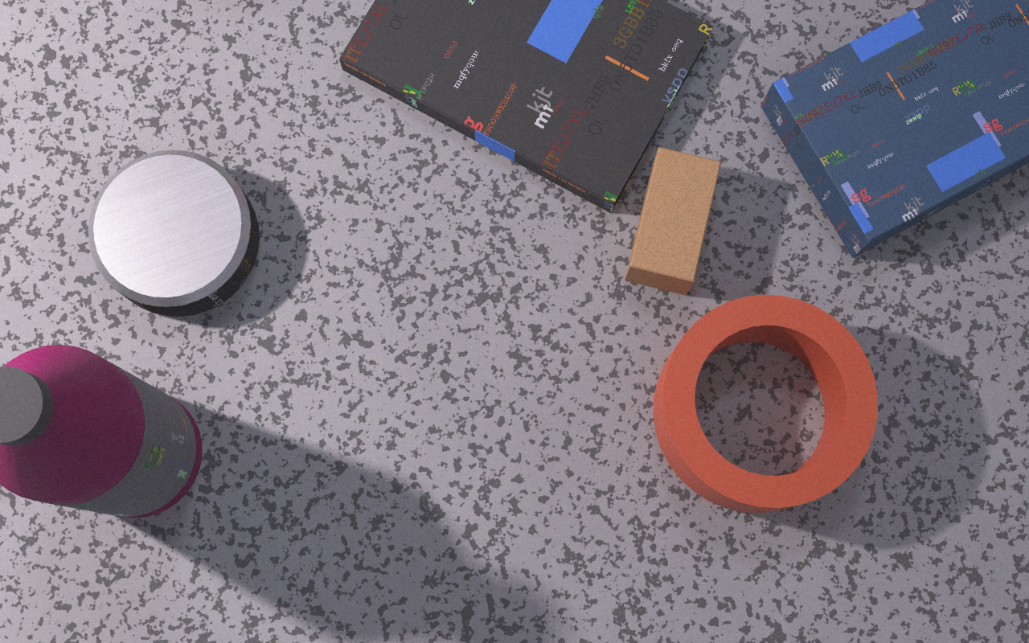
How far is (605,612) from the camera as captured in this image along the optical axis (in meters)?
0.706

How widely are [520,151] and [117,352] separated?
0.243m

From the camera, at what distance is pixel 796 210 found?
74.8 cm

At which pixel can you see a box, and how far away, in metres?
(673, 221), 0.711 metres

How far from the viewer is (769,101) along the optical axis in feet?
2.435

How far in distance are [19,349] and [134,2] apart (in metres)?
0.206

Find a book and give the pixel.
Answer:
(537, 77)

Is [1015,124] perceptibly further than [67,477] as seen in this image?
Yes

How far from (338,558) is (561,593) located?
4.64 inches

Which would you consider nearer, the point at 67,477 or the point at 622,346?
the point at 67,477

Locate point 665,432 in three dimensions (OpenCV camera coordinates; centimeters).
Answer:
(7.7, 5.6, 69.0)

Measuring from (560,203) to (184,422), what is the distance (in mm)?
233

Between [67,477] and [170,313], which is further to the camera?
[170,313]

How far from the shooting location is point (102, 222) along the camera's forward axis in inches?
27.91

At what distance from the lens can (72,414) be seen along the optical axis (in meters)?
0.557

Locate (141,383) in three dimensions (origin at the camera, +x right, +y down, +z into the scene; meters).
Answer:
(-0.175, 0.029, 0.638)

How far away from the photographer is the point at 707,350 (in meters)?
0.684

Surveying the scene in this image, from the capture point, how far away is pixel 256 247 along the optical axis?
28.84 inches

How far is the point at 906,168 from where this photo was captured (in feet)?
2.346
